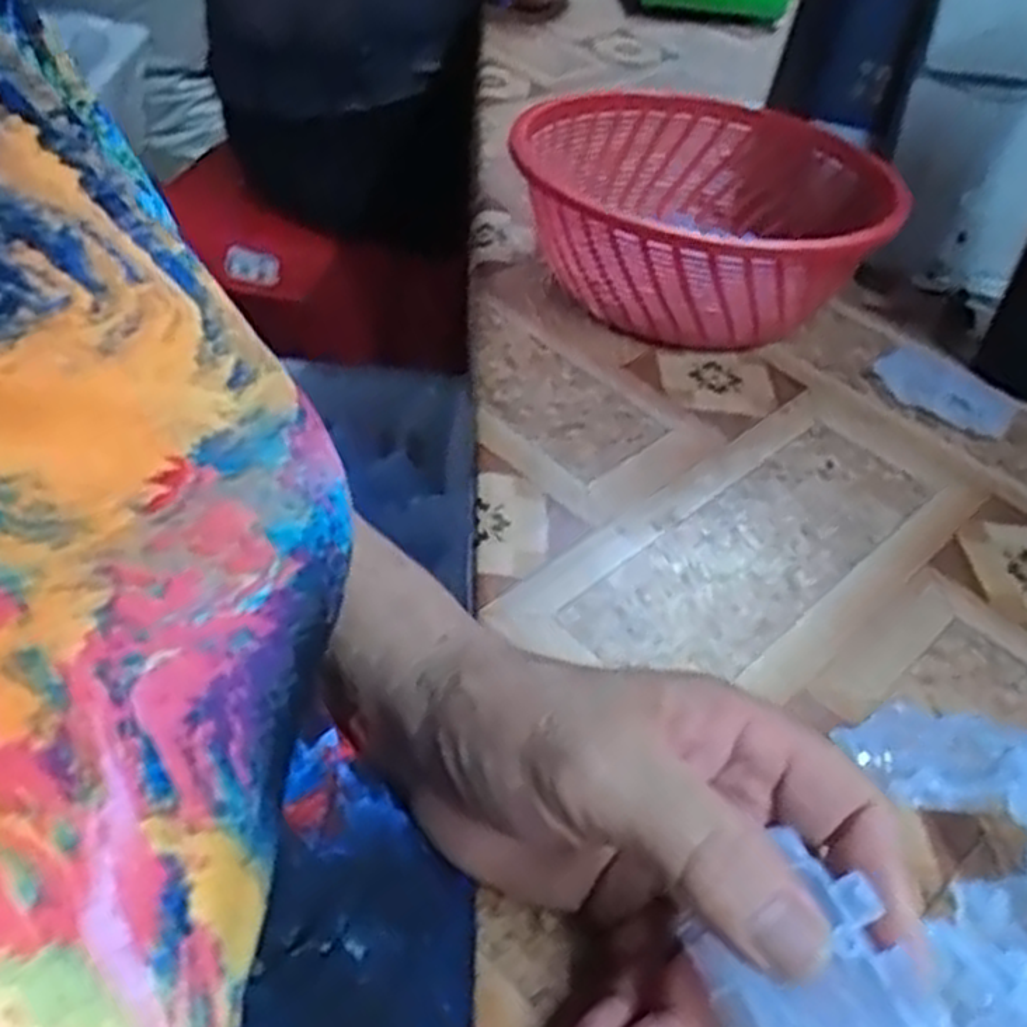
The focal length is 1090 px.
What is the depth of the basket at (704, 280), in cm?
61.9
